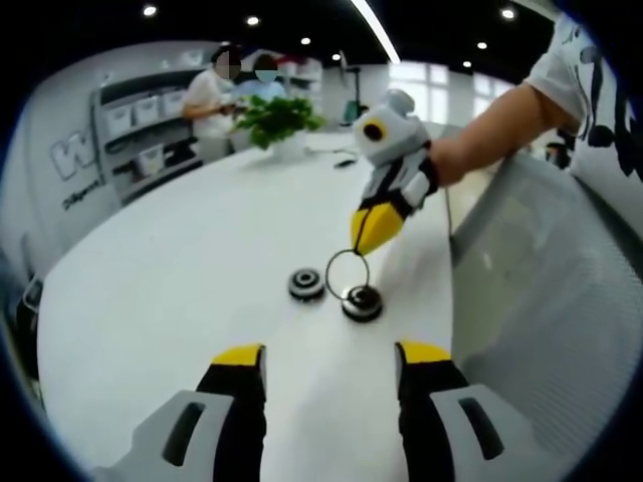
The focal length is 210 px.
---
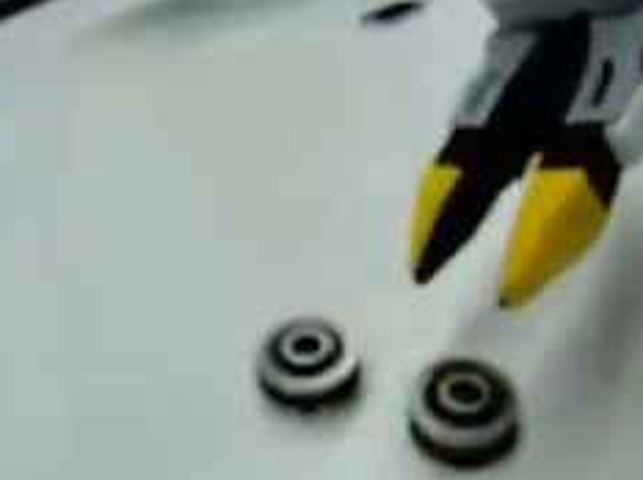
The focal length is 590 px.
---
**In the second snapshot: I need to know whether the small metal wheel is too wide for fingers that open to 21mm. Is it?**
Yes.

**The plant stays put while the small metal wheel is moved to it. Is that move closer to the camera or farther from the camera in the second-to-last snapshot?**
Farther.

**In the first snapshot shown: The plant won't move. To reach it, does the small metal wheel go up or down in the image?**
Up.

